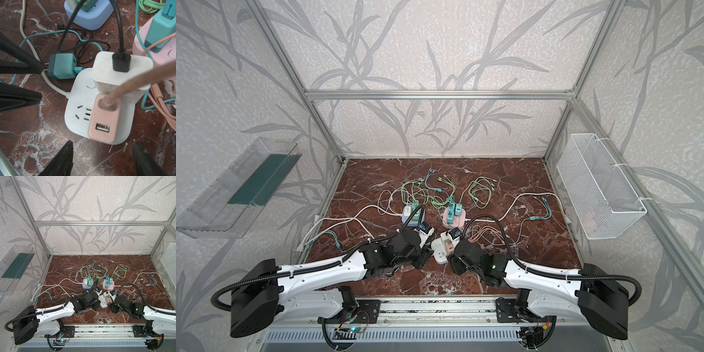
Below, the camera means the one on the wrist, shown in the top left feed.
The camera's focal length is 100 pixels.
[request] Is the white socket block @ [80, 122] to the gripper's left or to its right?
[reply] left
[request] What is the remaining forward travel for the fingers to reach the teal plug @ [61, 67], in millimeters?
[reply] 112 millimeters
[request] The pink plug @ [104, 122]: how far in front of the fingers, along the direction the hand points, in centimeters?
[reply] 0.6 centimeters
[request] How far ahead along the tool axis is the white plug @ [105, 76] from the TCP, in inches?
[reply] 1.0 inches
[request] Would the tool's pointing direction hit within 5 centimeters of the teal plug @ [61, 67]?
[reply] no
